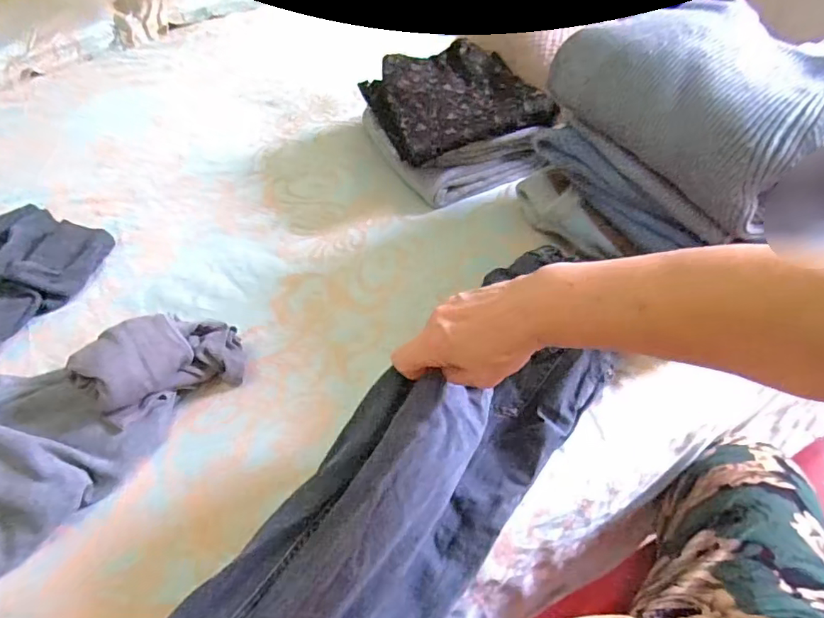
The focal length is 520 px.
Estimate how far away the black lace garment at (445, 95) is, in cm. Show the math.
Endpoints: (389, 141), (544, 93)
Physical size: about 25.6 cm
Size in the image = sqrt((544 - 389)^2 + (141 - 93)^2) = 162 px
Distance from the camera = focal length * physical size / size in the image = 520 * 25.6 / 162 = 82.2 cm
